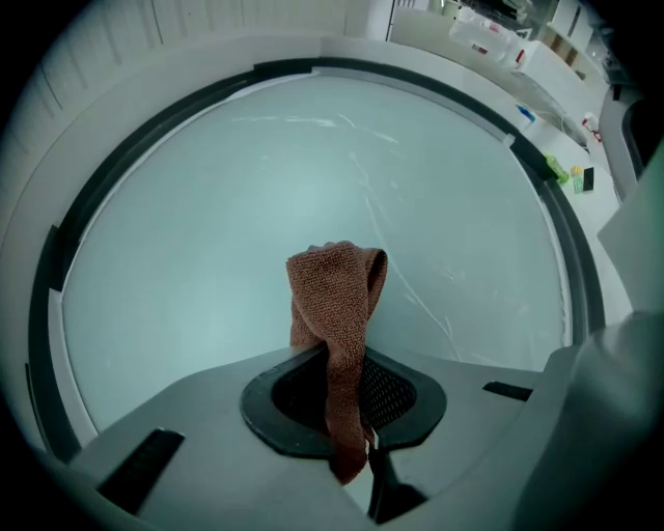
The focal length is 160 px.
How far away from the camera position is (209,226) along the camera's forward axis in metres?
0.150

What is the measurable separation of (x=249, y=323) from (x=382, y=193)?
0.655ft

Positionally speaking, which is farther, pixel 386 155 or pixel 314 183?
pixel 386 155

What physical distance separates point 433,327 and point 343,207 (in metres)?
0.150

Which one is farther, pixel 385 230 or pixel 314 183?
pixel 314 183

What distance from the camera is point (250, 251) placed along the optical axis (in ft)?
0.463

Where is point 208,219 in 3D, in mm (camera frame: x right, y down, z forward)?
(-151, -55, 154)

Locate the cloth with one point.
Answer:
[334, 302]

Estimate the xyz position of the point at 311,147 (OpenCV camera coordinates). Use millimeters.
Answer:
(-36, -187, 214)

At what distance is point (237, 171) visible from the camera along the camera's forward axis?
188mm

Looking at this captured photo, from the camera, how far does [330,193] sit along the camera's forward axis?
0.174 metres

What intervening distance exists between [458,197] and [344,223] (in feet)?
0.635

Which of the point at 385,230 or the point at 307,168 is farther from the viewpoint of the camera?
the point at 307,168

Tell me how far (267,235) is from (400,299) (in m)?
0.141

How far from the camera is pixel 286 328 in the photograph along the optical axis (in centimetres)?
11.8

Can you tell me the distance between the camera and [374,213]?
16.6 centimetres

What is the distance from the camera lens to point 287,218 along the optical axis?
0.158 m

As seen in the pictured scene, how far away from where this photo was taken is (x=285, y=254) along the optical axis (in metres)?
0.142
